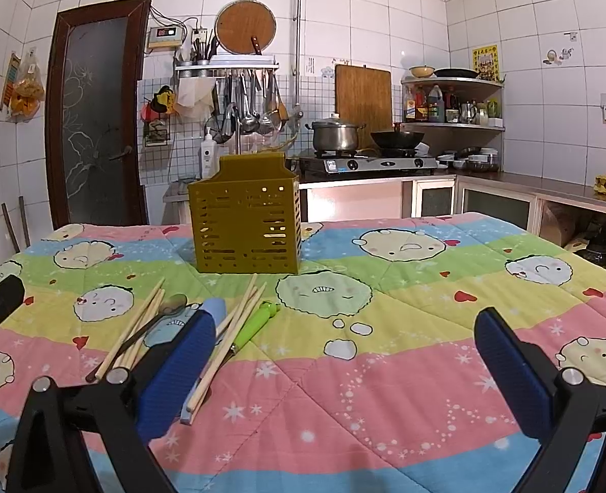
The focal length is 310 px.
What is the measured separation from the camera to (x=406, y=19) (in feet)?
5.975

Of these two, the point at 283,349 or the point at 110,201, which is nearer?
the point at 283,349

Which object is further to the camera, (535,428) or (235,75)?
(235,75)

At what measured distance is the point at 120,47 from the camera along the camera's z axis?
4.312ft

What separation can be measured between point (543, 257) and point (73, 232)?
3.104 ft

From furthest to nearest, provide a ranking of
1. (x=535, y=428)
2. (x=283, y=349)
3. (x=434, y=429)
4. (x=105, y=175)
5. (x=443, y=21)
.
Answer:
1. (x=443, y=21)
2. (x=105, y=175)
3. (x=283, y=349)
4. (x=434, y=429)
5. (x=535, y=428)

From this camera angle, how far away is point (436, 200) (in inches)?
64.07

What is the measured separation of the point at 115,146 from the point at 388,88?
1.807 m

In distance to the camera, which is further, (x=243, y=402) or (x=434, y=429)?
(x=243, y=402)

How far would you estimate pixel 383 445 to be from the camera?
0.165 meters

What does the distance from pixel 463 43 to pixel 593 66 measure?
1145mm

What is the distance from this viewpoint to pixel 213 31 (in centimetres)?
144.9

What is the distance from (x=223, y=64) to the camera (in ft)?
4.900

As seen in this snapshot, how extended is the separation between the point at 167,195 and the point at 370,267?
3.276 ft

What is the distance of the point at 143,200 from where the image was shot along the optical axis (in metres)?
1.639

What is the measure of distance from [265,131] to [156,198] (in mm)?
737

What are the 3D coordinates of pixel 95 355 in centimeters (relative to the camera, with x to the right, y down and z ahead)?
(-20.7, 11.1, 24.8)

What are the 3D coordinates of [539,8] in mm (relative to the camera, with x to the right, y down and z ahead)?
(1495, -1530, 1139)

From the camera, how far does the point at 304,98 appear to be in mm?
1767

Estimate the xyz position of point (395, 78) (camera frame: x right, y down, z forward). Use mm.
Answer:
(640, -1192, 1942)

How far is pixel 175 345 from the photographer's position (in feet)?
0.283

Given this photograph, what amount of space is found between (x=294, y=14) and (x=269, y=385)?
2042mm

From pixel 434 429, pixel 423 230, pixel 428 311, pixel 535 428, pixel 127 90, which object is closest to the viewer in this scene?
pixel 535 428
